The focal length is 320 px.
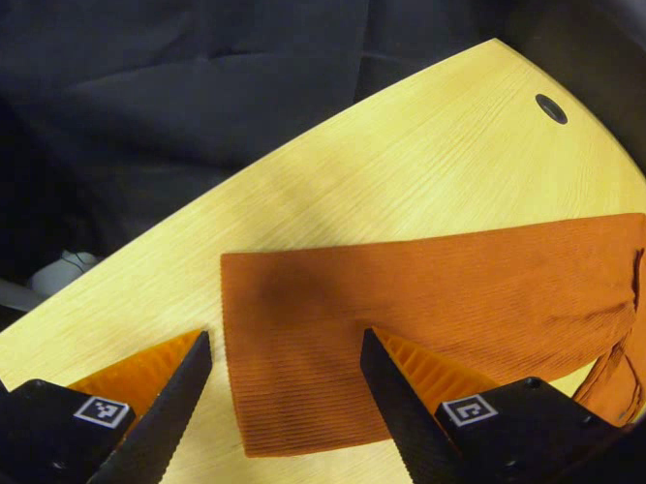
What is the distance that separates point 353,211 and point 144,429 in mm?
164

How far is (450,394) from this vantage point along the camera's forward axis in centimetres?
9.2

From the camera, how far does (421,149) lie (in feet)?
0.707

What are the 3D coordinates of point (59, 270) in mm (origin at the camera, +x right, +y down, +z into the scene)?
(-766, 122, 669)

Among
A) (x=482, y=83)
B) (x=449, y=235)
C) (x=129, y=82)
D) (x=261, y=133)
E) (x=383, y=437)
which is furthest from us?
(x=261, y=133)

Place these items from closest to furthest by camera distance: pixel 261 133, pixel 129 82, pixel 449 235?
pixel 449 235, pixel 129 82, pixel 261 133

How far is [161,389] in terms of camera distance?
0.298 feet

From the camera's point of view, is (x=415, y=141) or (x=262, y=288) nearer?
(x=262, y=288)

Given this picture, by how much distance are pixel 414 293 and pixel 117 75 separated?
0.591 metres

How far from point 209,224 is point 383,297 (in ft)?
0.356

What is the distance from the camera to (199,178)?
0.692 m

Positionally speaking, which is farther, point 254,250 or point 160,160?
point 160,160

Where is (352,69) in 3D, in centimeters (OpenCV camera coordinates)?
(6.3, -36.1, 49.2)

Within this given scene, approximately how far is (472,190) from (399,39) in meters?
0.422

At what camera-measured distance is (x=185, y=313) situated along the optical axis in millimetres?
149

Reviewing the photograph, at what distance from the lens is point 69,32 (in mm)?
250

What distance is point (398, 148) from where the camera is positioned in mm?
211

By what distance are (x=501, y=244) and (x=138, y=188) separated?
2.560ft

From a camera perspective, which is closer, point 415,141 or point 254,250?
point 254,250

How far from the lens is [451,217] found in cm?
19.6

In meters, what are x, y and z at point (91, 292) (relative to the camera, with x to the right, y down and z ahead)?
(-0.131, 0.038, 0.141)

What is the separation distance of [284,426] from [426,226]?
6.09 inches

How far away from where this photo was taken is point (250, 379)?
13.9 cm
